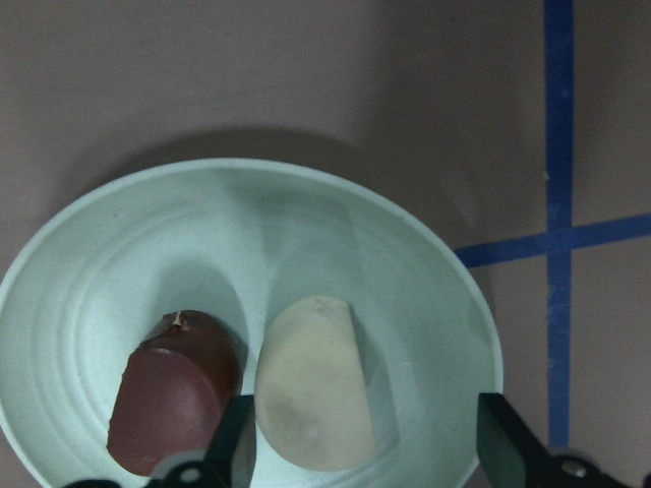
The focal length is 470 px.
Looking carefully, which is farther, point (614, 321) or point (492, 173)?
point (614, 321)

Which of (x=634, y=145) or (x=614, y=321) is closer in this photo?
(x=634, y=145)

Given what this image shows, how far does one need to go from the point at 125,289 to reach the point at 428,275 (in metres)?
0.12

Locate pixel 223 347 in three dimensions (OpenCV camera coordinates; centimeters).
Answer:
(-4.1, 4.0, 18.2)

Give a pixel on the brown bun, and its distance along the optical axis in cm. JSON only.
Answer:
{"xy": [174, 408], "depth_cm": 16.5}

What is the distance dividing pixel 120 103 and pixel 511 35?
5.40 inches

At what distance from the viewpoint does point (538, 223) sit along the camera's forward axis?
0.611 ft

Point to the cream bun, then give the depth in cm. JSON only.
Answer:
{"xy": [310, 398], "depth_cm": 16.4}

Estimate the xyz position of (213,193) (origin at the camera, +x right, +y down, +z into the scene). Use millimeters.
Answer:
(-42, -18, 169)

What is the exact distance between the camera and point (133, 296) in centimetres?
19.1

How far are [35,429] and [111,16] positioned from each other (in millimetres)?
165

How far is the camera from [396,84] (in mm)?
165

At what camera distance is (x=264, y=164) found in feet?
0.48

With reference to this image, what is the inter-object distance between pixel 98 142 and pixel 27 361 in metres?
0.09

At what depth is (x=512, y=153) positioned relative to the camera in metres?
0.17

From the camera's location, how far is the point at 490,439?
0.14m

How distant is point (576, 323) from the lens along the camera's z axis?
204mm

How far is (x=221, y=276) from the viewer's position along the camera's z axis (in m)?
0.19

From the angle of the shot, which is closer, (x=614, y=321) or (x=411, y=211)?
(x=411, y=211)
